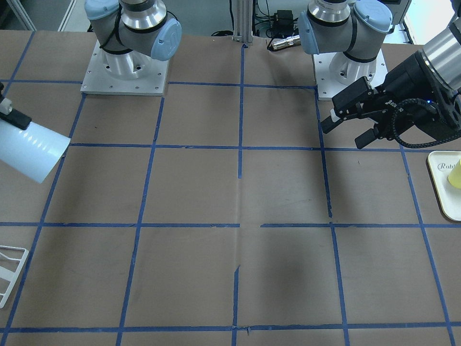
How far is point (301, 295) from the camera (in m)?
0.772
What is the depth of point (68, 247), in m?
0.804
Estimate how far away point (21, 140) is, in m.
0.441
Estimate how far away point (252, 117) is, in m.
1.027
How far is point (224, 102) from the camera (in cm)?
104.4
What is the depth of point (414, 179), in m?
0.942
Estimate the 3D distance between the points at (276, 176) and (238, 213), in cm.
15.3
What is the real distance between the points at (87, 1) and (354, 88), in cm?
81.1
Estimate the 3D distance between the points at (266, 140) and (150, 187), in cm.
35.3
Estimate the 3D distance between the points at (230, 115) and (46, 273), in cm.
62.4
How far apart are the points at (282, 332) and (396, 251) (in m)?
0.345
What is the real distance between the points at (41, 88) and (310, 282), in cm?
99.6
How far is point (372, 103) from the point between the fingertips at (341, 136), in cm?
9.2
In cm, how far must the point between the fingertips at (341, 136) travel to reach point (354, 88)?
10.7
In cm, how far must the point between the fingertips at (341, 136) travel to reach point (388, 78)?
12.7
